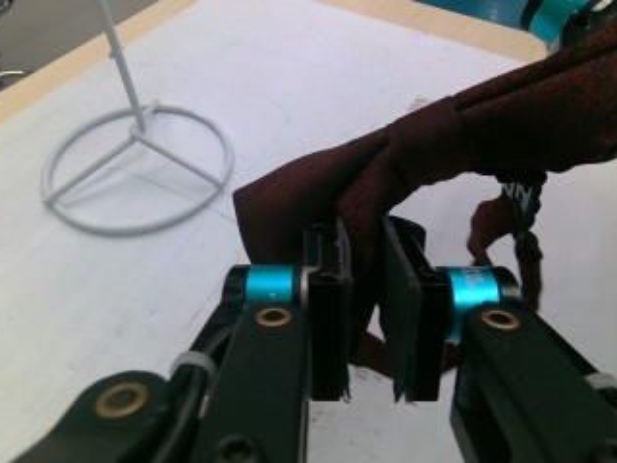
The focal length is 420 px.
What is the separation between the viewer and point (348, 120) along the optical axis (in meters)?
0.360

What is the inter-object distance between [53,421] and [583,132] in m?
0.253

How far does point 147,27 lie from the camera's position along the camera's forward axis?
44.5 cm

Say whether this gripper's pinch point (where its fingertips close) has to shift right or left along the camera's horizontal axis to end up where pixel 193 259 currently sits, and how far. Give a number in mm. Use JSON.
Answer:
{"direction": "left", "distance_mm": 87}

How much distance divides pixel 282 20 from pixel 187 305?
1.143 feet

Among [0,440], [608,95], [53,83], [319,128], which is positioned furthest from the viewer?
[53,83]

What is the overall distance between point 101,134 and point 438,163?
0.325 metres

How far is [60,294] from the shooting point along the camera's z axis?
255 millimetres

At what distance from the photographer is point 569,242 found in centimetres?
28.9

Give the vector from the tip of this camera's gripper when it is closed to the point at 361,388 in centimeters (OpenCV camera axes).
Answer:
(1.6, 7.8, 11.2)

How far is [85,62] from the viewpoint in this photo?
42.2cm

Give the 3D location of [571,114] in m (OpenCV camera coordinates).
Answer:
(0.051, -0.022, 0.079)

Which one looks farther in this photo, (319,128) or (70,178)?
(319,128)

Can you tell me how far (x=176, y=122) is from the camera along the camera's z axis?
1.159ft

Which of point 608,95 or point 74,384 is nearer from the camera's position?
point 608,95

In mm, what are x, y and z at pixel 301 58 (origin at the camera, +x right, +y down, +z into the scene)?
(-6, -171, 415)

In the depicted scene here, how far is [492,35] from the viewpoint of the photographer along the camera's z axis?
464 mm

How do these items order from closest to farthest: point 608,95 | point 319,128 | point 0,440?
point 608,95 < point 0,440 < point 319,128

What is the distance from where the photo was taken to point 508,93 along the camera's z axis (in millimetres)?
85

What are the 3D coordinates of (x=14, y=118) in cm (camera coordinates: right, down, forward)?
(-24.3, -9.3, 35.1)

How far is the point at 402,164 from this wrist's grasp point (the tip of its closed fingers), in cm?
3.3

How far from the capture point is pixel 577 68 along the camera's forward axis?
3.14 inches

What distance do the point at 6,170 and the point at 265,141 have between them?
193mm

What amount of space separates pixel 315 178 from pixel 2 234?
0.910 feet

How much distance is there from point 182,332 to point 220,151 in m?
0.152

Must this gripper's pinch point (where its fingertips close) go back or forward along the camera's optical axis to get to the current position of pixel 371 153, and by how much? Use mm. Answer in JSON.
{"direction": "back", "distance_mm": 22}
